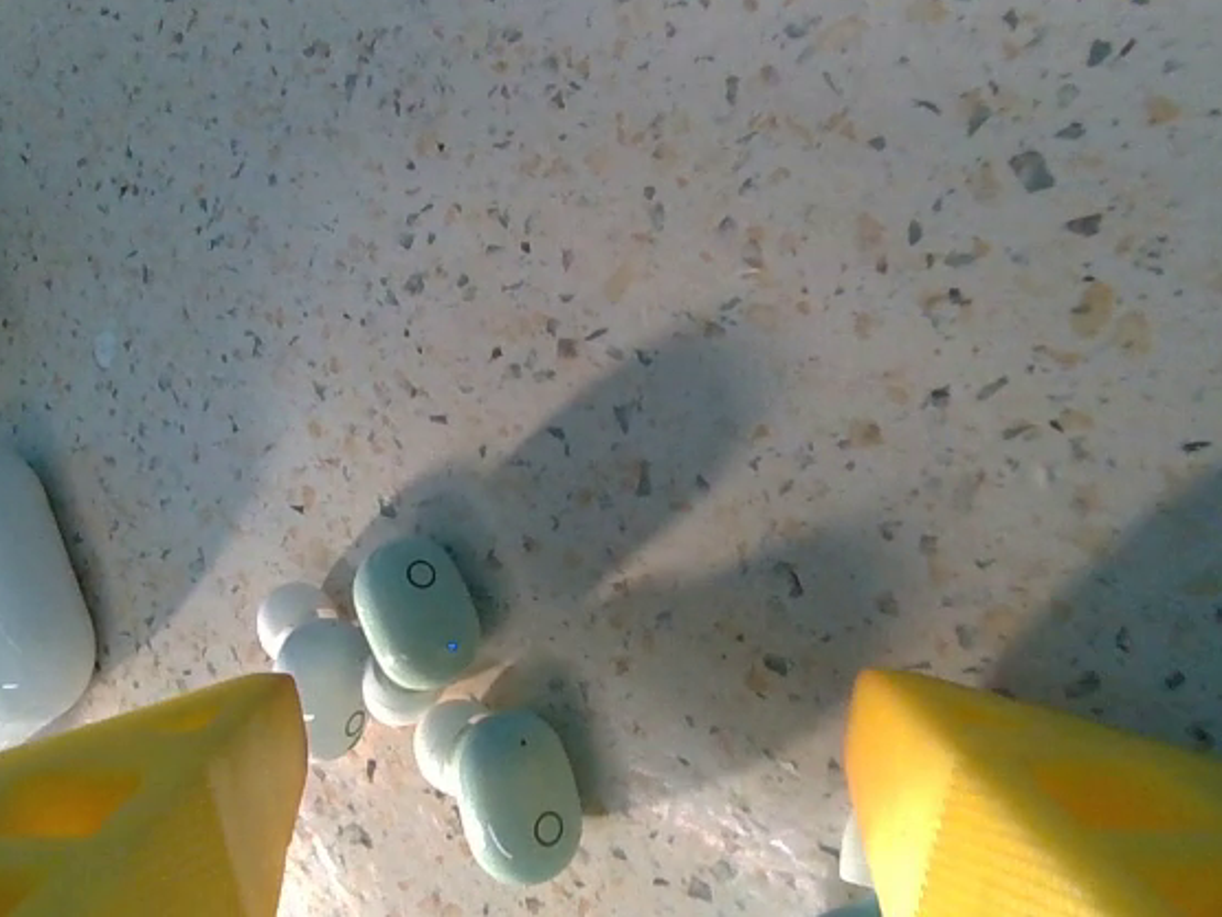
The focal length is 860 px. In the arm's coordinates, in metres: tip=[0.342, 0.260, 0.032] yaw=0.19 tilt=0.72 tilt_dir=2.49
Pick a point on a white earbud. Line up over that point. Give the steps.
White earbud: pixel (502, 764)
Where the gripper would land: (657, 671)
Offset right in the picture ≈ -0.016 m
Offset up in the picture ≈ -0.011 m
Picture right, in the arm's axes = (cos(yaw), sin(yaw)) = (cos(0.19), sin(0.19)) = (0.982, 0.189)
Picture up, in the arm's axes = (-sin(yaw), cos(yaw)) = (-0.189, 0.982)
Move = offset right × picture right + offset up × picture up = -0.016 × (0.982, 0.189) + (-0.011) × (-0.189, 0.982) = (-0.014, -0.014) m
Goal = tip + move = (0.342, 0.260) + (-0.014, -0.014) = (0.328, 0.246) m
Length of the move = √((-0.014)² + (-0.014)²) = 0.01980 m
Already lined up (within 0.02 m)? 0.01980 < 0.02, so yes
